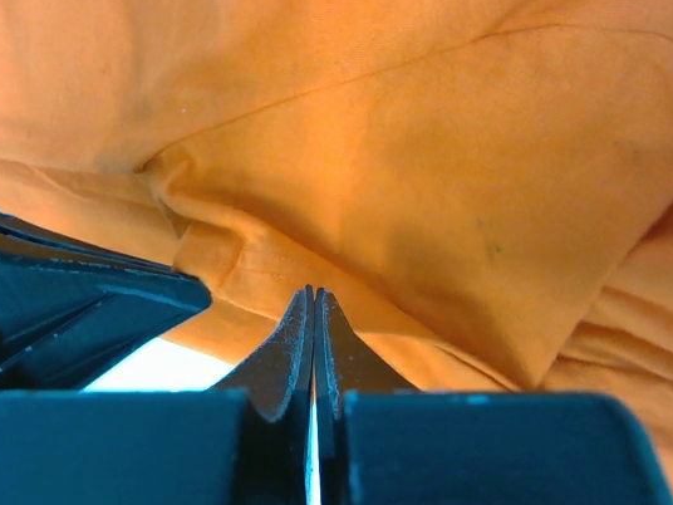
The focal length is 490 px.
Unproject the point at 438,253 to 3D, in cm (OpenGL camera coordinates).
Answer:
(3.2, 0.0, -15.6)

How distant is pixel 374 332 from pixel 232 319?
8.4 cm

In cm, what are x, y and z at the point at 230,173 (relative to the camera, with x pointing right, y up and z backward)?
(-4.2, 3.1, -19.2)

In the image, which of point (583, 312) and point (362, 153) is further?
point (362, 153)

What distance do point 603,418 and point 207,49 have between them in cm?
19.1

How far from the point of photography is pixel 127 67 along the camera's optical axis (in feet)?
0.728

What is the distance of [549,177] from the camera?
5.17 inches

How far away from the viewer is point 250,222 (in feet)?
0.616

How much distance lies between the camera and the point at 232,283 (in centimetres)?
18.9

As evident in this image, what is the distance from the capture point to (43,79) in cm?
25.6

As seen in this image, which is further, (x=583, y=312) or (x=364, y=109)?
(x=364, y=109)

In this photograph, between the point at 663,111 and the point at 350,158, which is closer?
the point at 663,111

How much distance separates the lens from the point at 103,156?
23.8cm

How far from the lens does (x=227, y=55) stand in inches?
7.05

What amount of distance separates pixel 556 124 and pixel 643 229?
0.033 meters

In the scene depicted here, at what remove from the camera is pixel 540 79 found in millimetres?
125

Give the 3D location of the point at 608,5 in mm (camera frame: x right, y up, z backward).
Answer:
(63, 57, -112)

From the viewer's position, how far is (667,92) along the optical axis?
111mm

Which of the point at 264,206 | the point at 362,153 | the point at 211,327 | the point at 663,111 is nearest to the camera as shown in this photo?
the point at 663,111

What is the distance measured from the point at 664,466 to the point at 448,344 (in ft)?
0.212

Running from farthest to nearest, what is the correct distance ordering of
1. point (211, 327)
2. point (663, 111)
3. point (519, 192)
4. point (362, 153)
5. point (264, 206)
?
point (211, 327) → point (264, 206) → point (362, 153) → point (519, 192) → point (663, 111)

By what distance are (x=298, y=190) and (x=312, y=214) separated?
10mm

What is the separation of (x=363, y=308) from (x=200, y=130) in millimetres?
96
